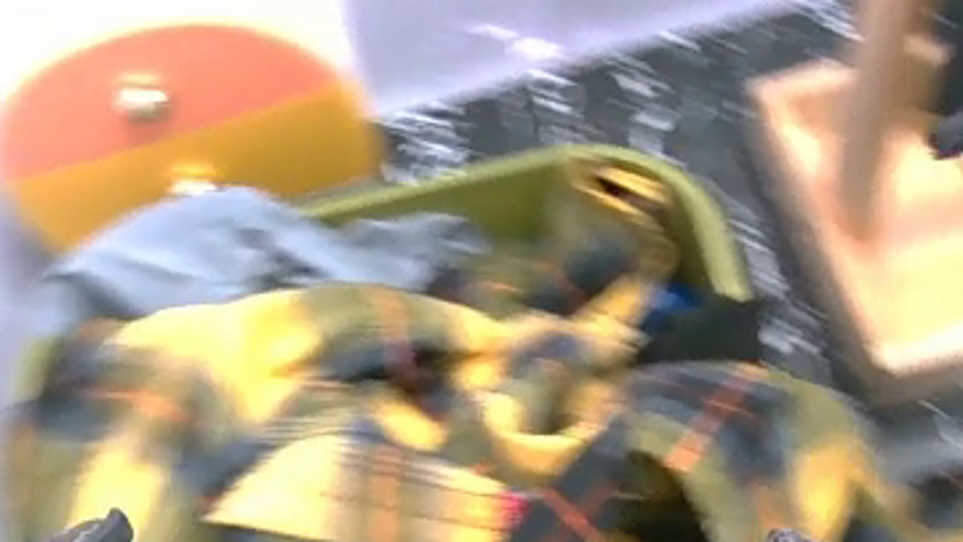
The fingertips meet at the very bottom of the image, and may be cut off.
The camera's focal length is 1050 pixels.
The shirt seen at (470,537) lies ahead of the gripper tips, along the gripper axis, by 11 centimeters.
